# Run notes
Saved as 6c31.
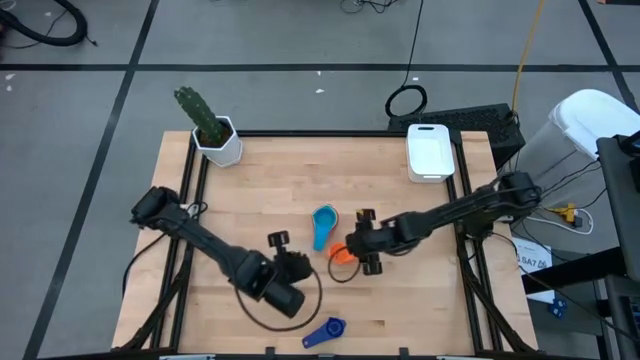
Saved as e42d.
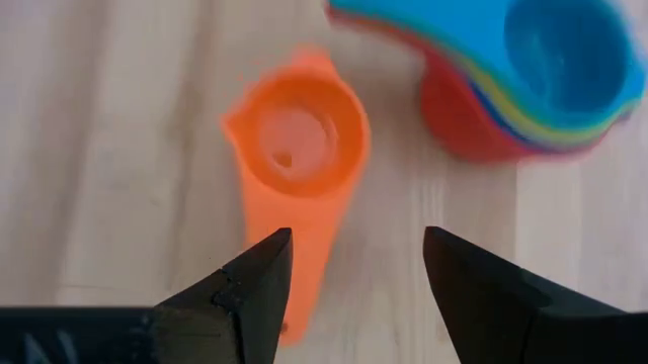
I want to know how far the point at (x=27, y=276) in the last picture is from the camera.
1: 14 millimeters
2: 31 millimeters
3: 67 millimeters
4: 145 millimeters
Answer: 4
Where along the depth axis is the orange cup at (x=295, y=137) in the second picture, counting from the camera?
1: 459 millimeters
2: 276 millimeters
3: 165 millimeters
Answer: 3
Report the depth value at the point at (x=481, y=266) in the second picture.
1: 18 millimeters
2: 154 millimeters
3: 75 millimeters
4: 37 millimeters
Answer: 3
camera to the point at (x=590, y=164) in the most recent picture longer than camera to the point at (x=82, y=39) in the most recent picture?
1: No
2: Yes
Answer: 2
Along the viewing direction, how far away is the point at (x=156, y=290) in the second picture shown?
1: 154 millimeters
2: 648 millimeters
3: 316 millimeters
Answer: 1
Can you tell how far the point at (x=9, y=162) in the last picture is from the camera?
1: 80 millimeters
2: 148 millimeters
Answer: 2
